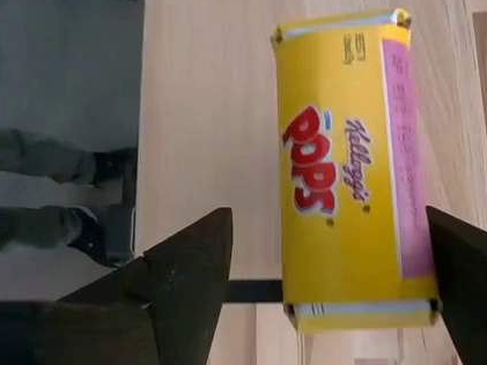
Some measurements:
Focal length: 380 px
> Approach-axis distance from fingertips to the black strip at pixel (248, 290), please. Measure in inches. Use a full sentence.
For the fingertips to be even with the black strip at pixel (248, 290), the arm must advance 1.9 inches.
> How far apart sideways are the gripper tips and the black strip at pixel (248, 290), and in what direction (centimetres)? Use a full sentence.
The left/right gap between the gripper fingers and the black strip at pixel (248, 290) measures 3.2 centimetres to the left.
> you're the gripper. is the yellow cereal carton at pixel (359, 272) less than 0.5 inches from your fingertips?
no
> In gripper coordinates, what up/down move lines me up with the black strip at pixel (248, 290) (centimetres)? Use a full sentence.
The TCP, moving up or down in the tool frame to center on the black strip at pixel (248, 290), needs to go 6.6 centimetres down.
